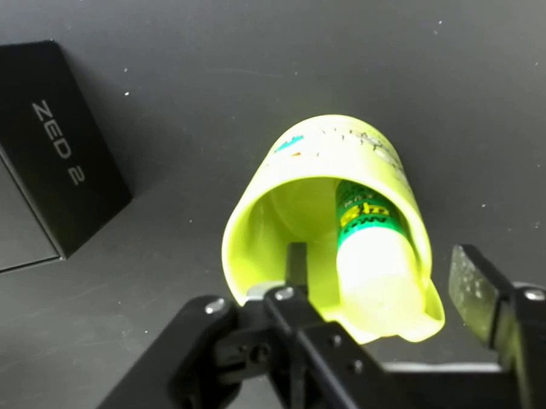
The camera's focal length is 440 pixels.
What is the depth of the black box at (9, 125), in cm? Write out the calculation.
Real size ≈ 10.7 cm
Edges: (2, 46), (24, 266)
Apparent size = √((24 - 2)² + (266 - 46)²) = 221 px
Depth = focal length · real size / apparent size = 440 · 10.7 / 221 = 21.3 cm
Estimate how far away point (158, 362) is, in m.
0.095
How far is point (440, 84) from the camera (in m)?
0.243
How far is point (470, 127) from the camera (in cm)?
25.2
